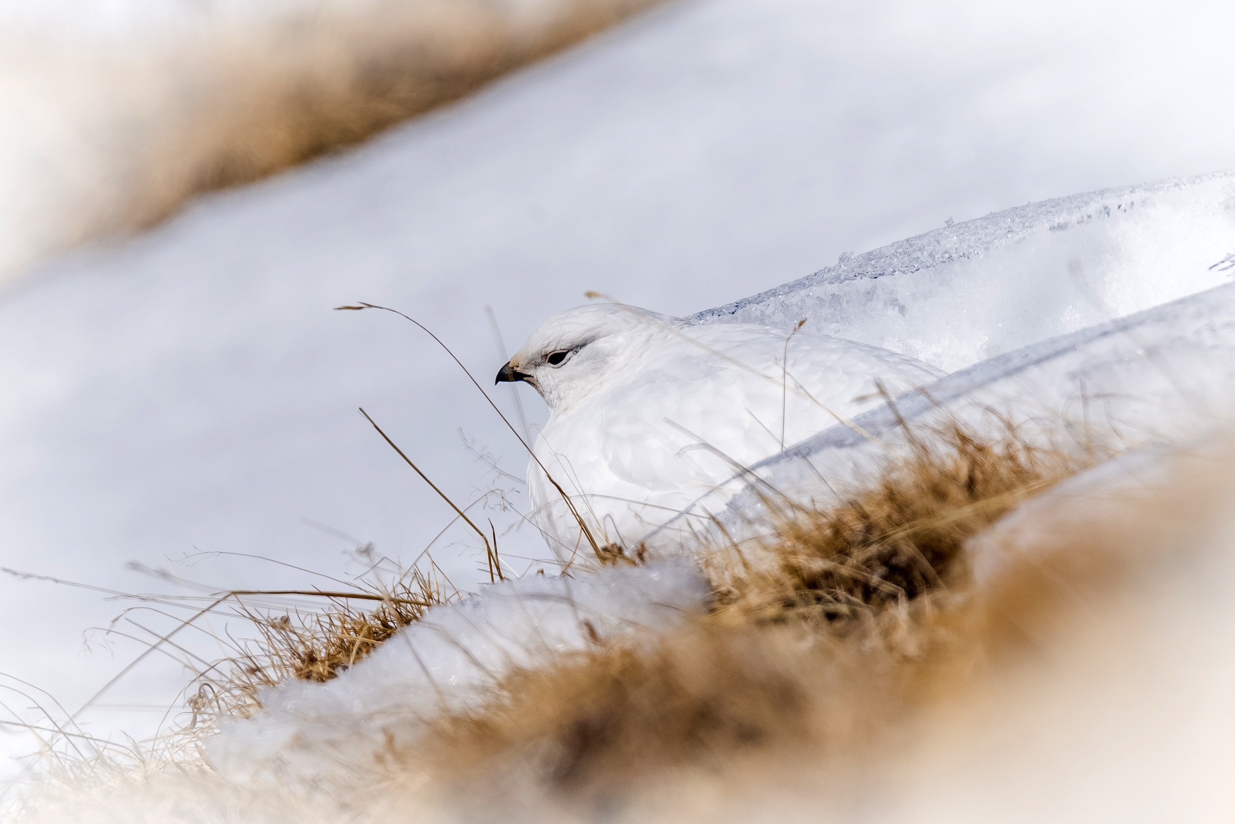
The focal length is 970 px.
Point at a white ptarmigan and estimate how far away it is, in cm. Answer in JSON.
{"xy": [676, 412], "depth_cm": 60.3}
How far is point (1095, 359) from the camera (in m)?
0.398
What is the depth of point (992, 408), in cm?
41.5
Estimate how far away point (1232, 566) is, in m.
0.262
